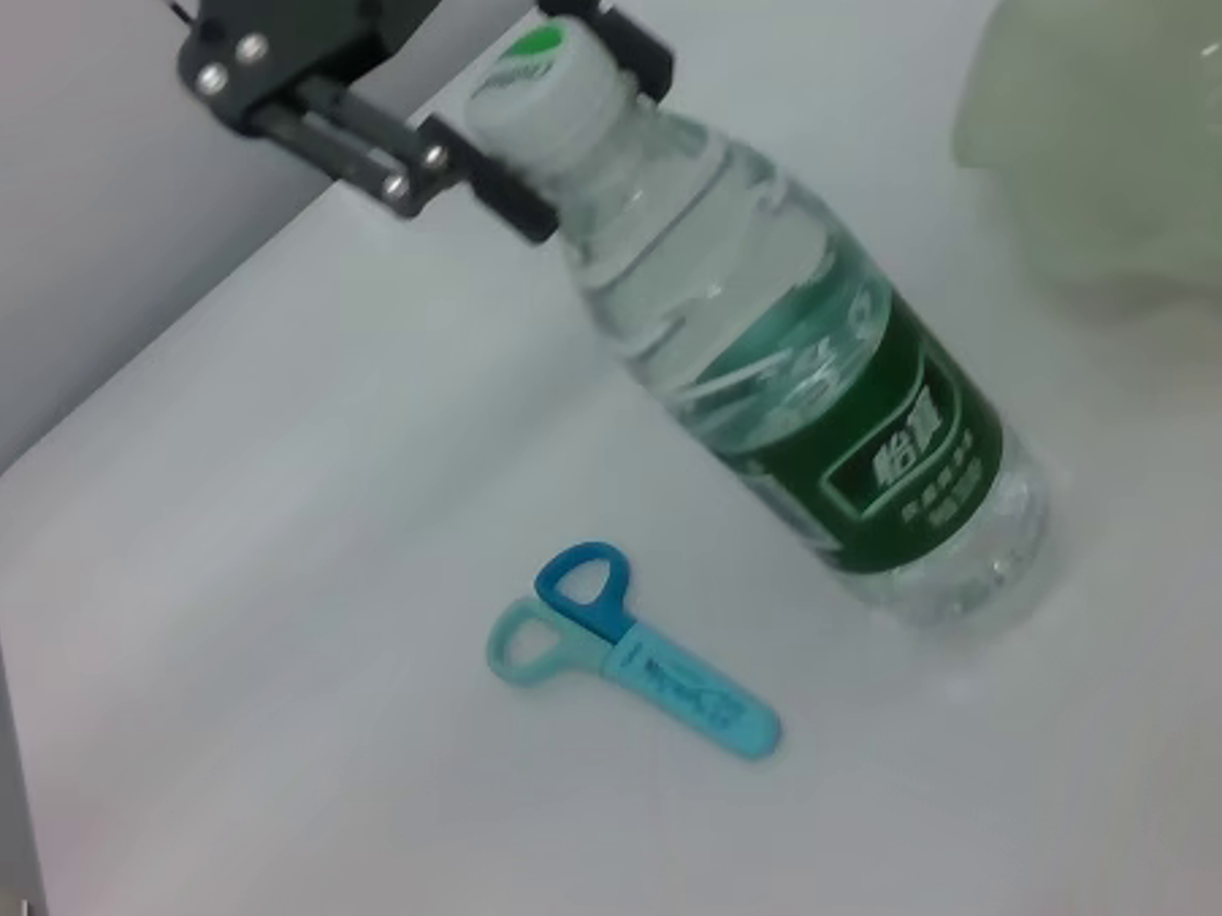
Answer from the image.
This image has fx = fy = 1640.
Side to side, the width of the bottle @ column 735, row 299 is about 5.5 cm.
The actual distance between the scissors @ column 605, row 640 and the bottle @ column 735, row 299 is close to 17.2 cm.
